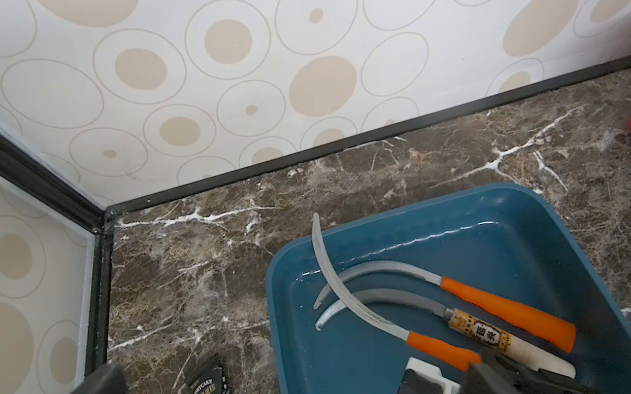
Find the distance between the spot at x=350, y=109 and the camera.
56.2 centimeters
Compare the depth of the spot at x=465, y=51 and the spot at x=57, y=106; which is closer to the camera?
the spot at x=57, y=106
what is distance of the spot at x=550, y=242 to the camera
42.6 centimeters
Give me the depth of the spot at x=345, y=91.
52.8 centimeters
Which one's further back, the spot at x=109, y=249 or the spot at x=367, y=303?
the spot at x=109, y=249
